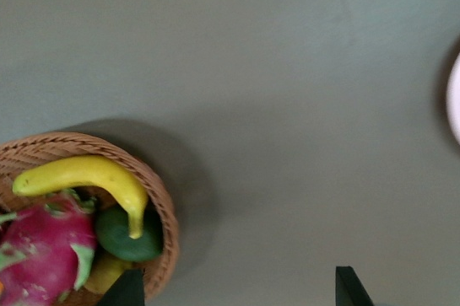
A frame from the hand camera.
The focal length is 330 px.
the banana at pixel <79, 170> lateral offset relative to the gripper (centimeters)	20.1 to the left
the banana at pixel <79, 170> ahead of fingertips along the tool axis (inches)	8.8
